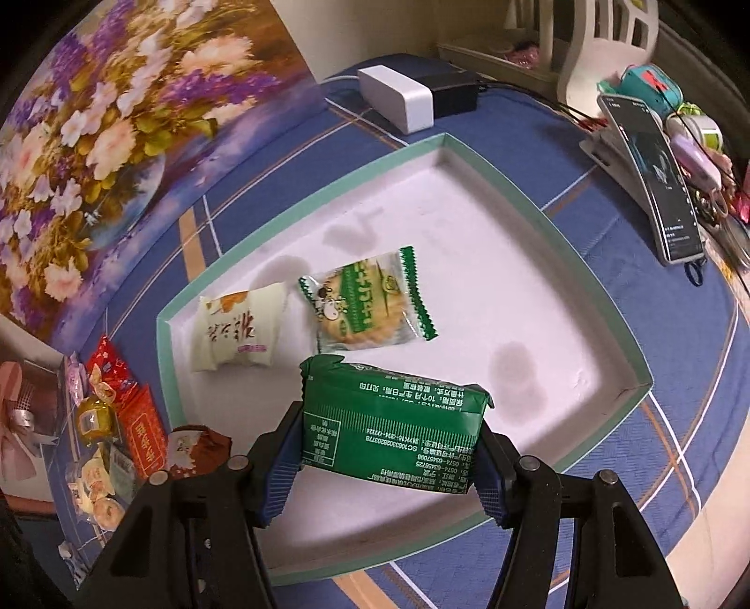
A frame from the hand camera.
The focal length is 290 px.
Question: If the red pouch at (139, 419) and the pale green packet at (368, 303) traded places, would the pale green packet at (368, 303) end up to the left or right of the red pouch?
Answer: Left

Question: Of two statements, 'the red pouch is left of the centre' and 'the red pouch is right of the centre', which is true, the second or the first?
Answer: The first

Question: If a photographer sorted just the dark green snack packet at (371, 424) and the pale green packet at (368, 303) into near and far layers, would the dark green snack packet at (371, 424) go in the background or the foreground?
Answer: The foreground

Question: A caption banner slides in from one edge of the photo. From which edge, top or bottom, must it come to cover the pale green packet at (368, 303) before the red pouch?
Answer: Top

